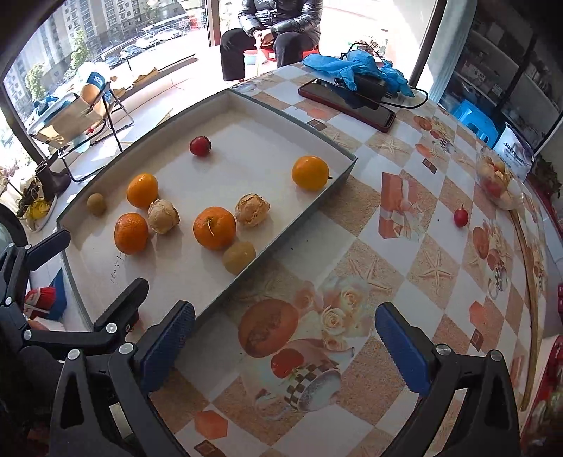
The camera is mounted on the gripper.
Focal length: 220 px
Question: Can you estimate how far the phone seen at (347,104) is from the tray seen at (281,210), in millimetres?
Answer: Straight line: 224 mm.

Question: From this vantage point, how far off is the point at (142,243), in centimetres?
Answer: I'd estimate 16.4 cm.

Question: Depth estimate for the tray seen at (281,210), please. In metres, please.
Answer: 0.203 m or so.

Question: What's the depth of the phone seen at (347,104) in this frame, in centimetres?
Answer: The depth is 28.2 cm.

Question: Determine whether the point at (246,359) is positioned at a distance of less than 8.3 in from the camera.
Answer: yes

